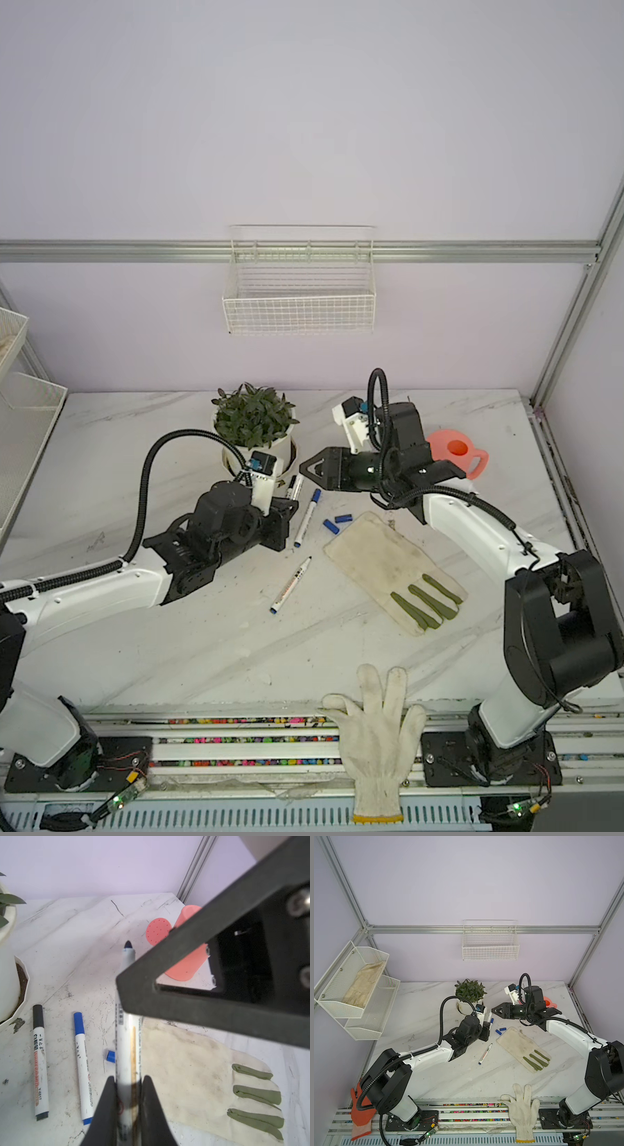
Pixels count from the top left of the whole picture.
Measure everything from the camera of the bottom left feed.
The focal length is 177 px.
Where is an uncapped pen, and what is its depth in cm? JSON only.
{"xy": [124, 1038], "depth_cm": 8.6}
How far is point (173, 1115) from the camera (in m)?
0.242
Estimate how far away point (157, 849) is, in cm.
49.5
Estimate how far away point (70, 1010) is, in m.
0.286
